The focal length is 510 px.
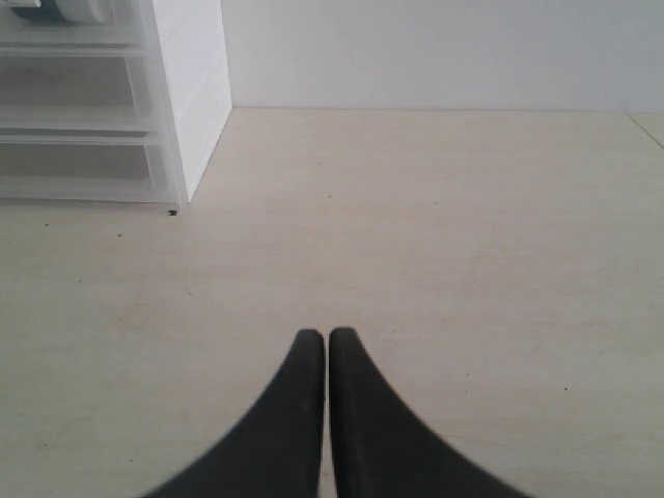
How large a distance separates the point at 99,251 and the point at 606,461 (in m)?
0.387

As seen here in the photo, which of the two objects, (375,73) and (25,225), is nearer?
(25,225)

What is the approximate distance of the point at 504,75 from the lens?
64.1 cm

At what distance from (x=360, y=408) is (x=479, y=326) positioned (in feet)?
0.975

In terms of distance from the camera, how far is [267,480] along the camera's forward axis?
0.062 meters

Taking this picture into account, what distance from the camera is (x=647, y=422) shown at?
298 millimetres

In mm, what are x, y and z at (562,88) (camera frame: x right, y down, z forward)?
(293, -174, 650)

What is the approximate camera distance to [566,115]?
661mm

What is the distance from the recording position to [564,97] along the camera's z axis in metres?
0.656

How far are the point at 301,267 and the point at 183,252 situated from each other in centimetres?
10.1

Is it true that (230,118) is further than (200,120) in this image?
Yes

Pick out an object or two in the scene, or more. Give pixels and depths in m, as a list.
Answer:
- bare tabletop [466,259]: 0.421 m

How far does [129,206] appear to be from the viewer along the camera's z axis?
1.578ft

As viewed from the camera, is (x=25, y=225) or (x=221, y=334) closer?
(x=221, y=334)

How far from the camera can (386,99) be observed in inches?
26.18

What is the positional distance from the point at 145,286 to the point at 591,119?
22.37 inches

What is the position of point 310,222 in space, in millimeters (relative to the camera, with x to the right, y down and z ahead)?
(-18, -4, 463)

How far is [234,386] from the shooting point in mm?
317
